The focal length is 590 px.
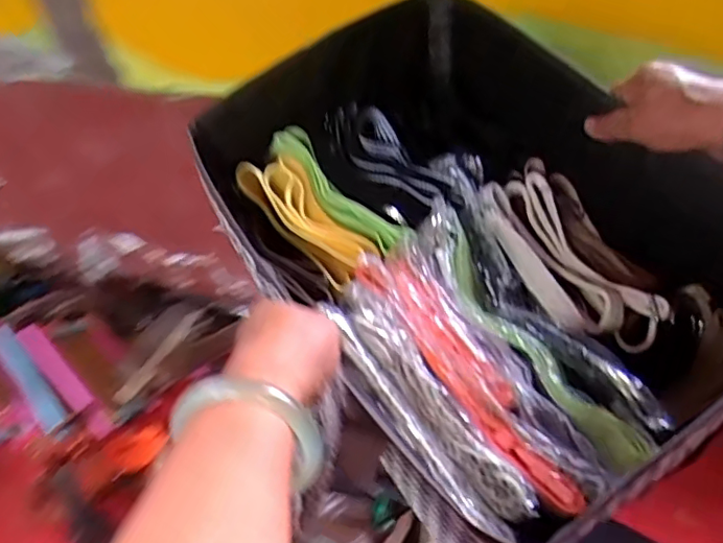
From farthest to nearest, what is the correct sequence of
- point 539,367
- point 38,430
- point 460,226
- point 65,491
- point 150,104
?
point 150,104 → point 38,430 → point 65,491 → point 460,226 → point 539,367

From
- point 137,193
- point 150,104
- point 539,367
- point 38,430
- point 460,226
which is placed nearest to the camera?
point 539,367

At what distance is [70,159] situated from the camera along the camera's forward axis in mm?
1214

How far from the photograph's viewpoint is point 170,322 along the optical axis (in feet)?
4.101

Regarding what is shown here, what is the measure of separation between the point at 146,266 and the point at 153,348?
18.1 centimetres

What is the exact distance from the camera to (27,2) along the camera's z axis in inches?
41.68

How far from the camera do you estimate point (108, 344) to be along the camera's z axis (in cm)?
110.5

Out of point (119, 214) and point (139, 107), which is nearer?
point (139, 107)

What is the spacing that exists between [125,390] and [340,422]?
817 mm

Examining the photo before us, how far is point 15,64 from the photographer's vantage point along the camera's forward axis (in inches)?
44.43

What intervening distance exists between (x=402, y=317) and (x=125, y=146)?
35.62 inches

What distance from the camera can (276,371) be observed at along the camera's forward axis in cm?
29.7

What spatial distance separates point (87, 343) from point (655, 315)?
99.2 centimetres

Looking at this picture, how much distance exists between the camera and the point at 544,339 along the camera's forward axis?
42.5 centimetres

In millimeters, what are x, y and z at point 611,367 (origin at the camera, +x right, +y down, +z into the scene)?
(166, 64, 391)

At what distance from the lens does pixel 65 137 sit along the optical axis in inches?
46.52

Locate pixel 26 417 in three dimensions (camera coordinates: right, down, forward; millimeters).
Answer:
(-538, 234, 945)

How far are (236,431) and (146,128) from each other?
973mm

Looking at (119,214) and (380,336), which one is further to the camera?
(119,214)

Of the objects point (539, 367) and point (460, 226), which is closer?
point (539, 367)

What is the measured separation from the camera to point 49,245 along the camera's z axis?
1356mm

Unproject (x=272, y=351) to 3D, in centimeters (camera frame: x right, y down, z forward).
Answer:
(-4.7, 4.2, 30.7)

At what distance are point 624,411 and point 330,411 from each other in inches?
7.59
